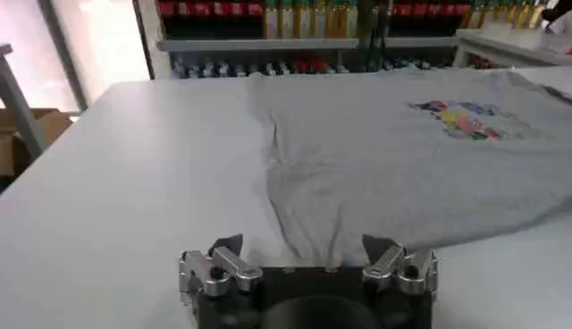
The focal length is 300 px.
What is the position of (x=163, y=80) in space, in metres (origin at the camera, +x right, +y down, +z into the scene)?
(-0.247, -0.174, 0.586)

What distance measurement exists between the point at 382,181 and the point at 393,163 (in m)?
0.046

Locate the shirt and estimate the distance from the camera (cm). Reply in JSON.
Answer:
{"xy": [393, 152], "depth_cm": 36.8}

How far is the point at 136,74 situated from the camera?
1.857 metres

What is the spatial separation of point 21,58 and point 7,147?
0.616 meters

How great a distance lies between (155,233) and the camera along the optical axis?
248mm

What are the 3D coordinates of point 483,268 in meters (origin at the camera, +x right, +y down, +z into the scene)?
(0.152, 0.077, 0.225)

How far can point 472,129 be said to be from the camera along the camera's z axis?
0.429 metres

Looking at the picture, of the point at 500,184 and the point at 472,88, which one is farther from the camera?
the point at 472,88

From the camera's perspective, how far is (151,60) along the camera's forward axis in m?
1.184

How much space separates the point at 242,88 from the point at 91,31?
1674 mm

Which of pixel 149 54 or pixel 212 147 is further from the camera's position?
pixel 149 54

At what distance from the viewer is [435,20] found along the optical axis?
1381mm

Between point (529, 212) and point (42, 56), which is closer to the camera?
point (529, 212)

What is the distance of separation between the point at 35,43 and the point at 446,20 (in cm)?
223.3

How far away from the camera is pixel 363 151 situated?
0.369 meters

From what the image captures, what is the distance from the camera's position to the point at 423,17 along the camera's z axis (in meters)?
1.364

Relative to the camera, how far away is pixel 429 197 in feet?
0.959
